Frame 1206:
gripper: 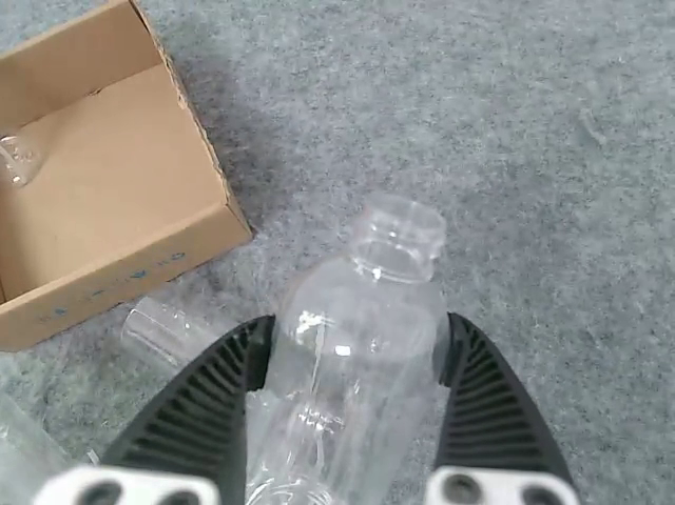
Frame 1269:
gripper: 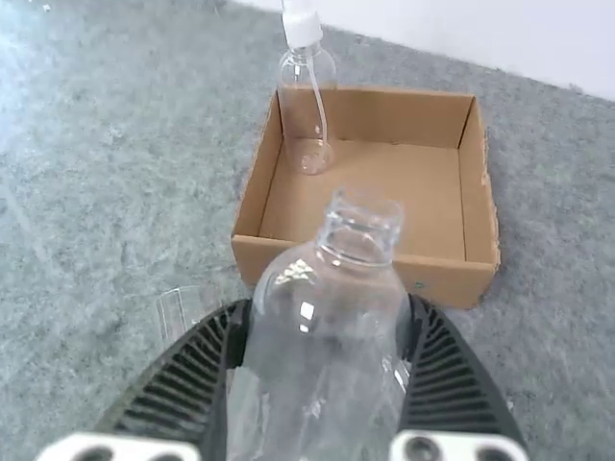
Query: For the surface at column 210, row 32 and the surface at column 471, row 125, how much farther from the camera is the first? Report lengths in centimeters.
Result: 16.5 cm
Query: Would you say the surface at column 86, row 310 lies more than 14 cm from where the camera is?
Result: yes
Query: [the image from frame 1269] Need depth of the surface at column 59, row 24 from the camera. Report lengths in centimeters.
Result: 53.3 cm
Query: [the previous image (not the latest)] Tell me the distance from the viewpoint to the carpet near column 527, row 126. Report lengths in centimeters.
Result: 27.6 cm
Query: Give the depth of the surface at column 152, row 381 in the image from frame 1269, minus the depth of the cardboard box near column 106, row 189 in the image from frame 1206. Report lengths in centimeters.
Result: -21.3 cm
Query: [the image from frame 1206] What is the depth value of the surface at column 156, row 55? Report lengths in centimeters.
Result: 31.9 cm
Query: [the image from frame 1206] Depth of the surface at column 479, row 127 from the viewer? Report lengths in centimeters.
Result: 28.0 cm
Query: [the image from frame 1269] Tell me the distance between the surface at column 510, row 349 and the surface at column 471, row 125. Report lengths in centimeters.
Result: 16.9 cm
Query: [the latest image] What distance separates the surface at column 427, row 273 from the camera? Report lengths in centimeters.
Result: 25.8 cm
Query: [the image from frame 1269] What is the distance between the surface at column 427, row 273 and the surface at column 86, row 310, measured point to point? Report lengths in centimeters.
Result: 22.7 cm
